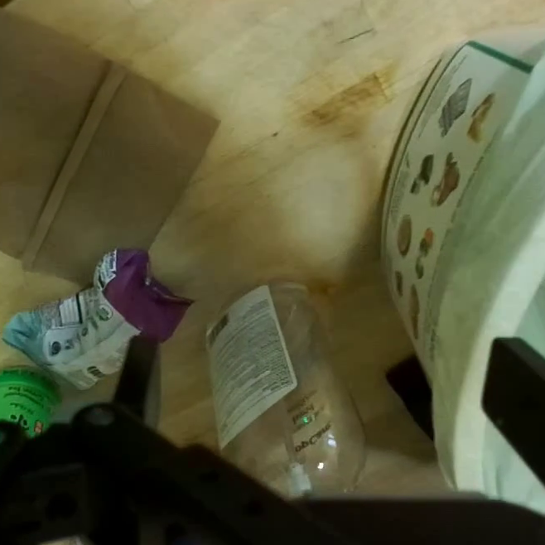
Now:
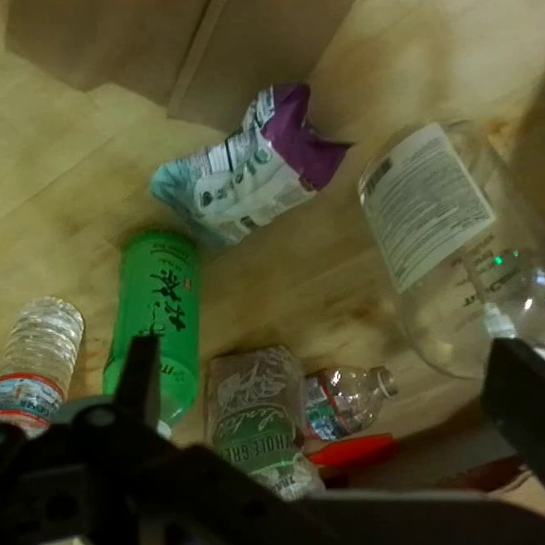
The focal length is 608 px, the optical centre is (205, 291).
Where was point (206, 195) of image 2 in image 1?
[55, 344]
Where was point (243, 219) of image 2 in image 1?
[89, 369]
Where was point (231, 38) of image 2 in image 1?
[80, 206]
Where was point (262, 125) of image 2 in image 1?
[105, 285]
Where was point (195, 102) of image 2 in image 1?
[49, 258]
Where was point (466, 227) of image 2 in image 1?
[274, 390]
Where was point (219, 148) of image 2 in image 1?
[70, 301]
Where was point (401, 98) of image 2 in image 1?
[237, 262]
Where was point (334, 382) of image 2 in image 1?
hidden
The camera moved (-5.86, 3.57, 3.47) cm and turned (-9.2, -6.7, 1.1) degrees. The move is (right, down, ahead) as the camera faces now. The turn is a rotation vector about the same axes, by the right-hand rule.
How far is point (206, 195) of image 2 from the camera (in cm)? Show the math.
Same point in image 1: (55, 344)
Lens distortion: small
Without the rotation = (55, 344) rotated by (9.2, 6.7, -1.1) degrees = (129, 248)
Parallax in x = 129 − 206 = -77 px
Pixels from centre = 129 − 205 = -76 px
Depth = (focal length × move right − pixels from centre × move ahead) / parallax = (608 × (-5.86) − (-76) × 3.47) / (-77) = (-3562.88 − (-263.72)) / (-77) = -3299.16 / (-77) = 42.8 cm
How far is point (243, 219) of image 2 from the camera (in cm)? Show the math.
Same point in image 1: (89, 369)
Lens distortion: small
Without the rotation = (89, 369) rotated by (9.2, 6.7, -1.1) degrees = (163, 272)
Parallax in x = 163 − 243 = -80 px
Pixels from centre = 163 − 205 = -42 px
Depth = (focal length × move right − pixels from centre × move ahead) / parallax = (608 × (-5.86) − (-42) × 3.47) / (-80) = (-3562.88 − (-145.74)) / (-80) = -3417.14 / (-80) = 42.7 cm
